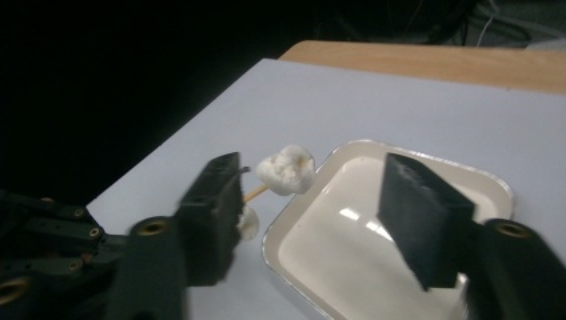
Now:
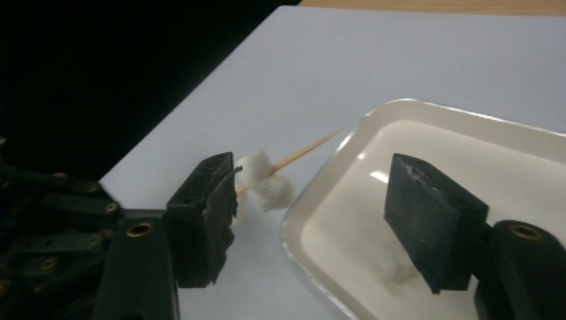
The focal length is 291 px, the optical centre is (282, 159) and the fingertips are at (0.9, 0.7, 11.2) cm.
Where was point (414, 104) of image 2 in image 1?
[370, 144]
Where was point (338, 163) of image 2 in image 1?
[309, 191]
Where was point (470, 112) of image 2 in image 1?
[411, 151]
